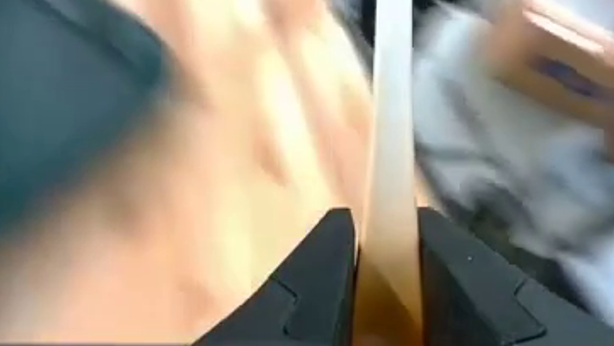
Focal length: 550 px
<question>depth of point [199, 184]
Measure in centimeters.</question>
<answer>~36.4 cm</answer>
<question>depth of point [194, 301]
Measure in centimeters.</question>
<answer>~30.8 cm</answer>
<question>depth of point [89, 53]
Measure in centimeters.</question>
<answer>~39.6 cm</answer>
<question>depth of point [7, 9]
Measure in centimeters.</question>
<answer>~39.0 cm</answer>
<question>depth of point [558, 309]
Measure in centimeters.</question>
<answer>~6.6 cm</answer>
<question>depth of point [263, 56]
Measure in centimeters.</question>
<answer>~49.4 cm</answer>
